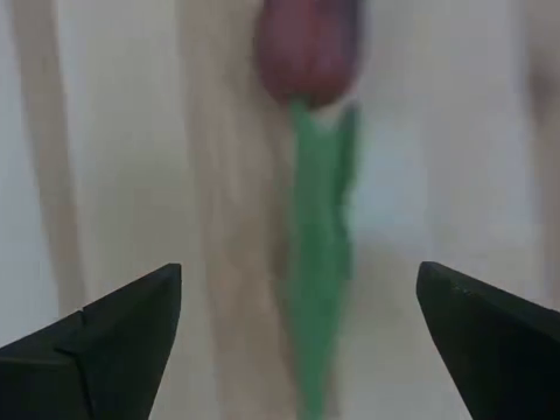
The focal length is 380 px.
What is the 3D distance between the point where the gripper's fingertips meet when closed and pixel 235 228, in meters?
0.041

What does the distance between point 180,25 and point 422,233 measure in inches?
4.80

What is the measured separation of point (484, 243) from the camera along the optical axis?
0.500 feet

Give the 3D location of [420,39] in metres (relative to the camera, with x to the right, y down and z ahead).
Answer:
(0.055, -0.067, 0.149)

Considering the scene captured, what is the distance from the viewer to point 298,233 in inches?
5.67

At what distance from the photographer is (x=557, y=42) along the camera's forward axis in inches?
6.12

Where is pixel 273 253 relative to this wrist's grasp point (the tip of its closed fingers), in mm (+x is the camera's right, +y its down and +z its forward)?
(-9, -2, 34)

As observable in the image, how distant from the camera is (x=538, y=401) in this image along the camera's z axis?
6.8 centimetres

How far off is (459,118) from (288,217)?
78 mm

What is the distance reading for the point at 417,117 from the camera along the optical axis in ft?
0.489

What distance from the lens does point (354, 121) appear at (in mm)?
146

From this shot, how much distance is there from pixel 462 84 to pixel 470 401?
117 mm

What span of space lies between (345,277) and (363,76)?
0.254ft

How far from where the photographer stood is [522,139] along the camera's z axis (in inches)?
6.06

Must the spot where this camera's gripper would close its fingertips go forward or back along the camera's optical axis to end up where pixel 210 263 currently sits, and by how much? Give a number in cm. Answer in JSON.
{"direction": "forward", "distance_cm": 3.1}

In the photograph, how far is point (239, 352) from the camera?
5.59 inches

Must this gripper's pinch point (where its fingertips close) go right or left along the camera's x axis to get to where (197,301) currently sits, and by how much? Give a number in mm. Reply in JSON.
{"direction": "left", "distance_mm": 37}

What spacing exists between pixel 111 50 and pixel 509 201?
0.538 ft

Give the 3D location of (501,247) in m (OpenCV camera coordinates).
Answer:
(0.088, 0.015, 0.153)

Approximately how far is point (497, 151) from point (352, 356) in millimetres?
99

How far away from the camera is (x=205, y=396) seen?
5.53 inches

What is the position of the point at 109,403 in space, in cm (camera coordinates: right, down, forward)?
(-3.1, 3.5, 6.6)
